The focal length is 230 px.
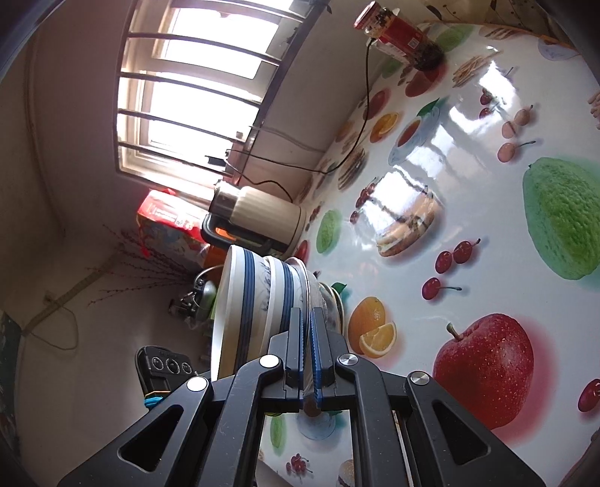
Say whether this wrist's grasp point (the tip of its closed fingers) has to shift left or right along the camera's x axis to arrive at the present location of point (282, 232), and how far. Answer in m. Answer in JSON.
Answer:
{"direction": "left", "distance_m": 0.044}

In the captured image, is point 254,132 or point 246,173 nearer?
point 254,132

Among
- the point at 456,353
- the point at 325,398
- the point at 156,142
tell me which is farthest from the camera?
the point at 156,142

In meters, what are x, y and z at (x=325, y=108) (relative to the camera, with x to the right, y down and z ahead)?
(0.068, -0.385, 0.518)

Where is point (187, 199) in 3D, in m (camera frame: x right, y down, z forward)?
(-0.439, -0.213, 0.811)

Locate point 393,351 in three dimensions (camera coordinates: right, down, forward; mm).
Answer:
(88, 91, 190)

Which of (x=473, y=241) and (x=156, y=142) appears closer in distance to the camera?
(x=473, y=241)

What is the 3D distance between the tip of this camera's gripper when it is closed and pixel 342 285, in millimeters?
198

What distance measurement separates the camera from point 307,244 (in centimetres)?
49.9

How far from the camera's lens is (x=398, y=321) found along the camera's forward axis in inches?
7.82

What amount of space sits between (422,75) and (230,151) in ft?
1.952

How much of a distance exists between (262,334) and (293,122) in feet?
1.957

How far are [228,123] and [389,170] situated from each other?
1.753 ft

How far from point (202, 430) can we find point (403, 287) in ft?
0.677

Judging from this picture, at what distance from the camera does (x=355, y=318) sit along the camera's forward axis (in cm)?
26.3

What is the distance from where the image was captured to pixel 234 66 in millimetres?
488

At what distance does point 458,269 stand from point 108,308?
1475mm

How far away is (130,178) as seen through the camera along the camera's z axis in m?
0.713

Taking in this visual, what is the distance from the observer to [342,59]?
0.400 meters

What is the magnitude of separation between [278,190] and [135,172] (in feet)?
2.014

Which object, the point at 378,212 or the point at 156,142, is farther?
the point at 156,142

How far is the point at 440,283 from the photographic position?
16.7 centimetres

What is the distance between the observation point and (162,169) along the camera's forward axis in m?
0.798

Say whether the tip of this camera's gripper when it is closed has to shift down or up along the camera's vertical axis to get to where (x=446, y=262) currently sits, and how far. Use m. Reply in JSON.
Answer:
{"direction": "up", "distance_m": 0.029}

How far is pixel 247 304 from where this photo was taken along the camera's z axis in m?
0.126

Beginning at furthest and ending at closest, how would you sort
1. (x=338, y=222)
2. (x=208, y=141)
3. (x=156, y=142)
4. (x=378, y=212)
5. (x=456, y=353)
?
1. (x=156, y=142)
2. (x=208, y=141)
3. (x=338, y=222)
4. (x=378, y=212)
5. (x=456, y=353)

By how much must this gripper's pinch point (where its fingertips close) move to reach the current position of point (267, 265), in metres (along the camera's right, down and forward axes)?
(-0.022, -0.029, 0.022)
